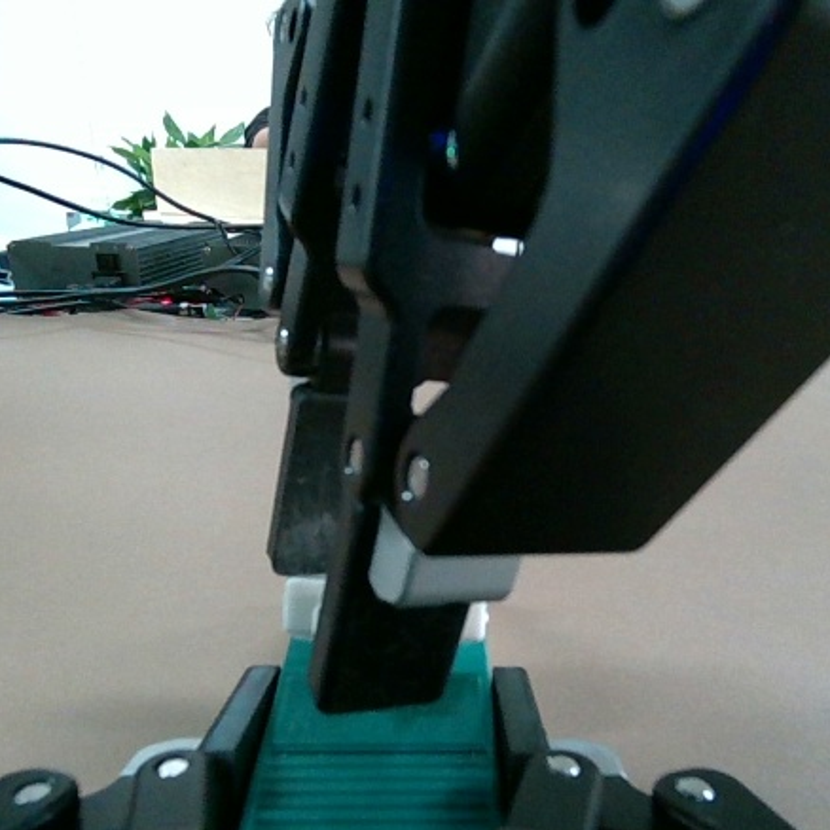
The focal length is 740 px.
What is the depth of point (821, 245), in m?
0.065
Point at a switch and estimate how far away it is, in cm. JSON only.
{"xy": [362, 796], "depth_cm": 12.3}
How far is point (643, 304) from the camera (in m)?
0.068
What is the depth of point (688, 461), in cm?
8.5
